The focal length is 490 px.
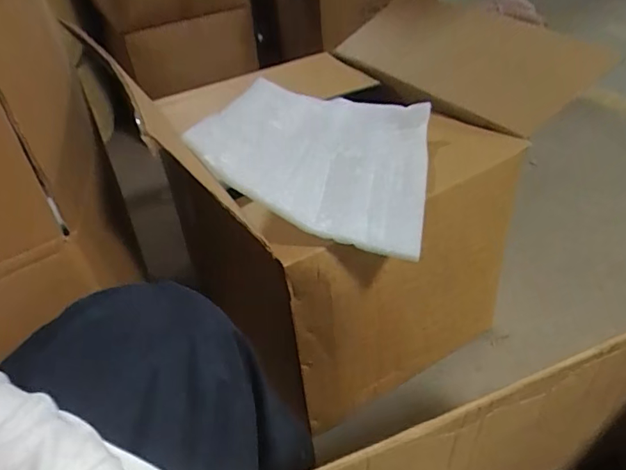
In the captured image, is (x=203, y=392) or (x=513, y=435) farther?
(x=513, y=435)

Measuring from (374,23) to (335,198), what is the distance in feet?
1.438

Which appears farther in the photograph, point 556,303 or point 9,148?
point 556,303

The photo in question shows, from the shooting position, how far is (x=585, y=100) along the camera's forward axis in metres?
1.232

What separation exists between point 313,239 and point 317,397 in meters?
0.305

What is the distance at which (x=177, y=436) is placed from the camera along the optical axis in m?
0.319

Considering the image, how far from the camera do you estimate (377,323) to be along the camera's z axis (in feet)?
2.165

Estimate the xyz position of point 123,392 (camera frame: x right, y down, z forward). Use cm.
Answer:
(-12.2, 10.1, 31.5)

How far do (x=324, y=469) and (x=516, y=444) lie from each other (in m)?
0.233

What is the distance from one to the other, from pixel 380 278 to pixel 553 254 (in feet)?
1.836

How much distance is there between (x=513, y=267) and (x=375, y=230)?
54.0cm

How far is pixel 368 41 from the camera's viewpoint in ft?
2.934

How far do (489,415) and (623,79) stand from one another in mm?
1078

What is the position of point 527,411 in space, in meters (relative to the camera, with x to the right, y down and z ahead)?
(0.193, 0.159, 0.442)

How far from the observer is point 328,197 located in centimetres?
60.0

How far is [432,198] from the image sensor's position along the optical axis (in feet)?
1.991

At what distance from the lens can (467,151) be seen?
658 mm

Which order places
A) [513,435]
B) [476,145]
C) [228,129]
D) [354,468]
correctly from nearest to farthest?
[354,468]
[513,435]
[228,129]
[476,145]

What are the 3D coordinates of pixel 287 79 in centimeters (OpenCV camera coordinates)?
(-4.8, -29.1, 91.9)

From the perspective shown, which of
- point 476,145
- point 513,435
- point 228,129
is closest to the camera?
point 513,435

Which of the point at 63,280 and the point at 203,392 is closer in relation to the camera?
the point at 203,392

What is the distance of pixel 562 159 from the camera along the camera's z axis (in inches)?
54.51

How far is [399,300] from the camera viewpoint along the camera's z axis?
650mm
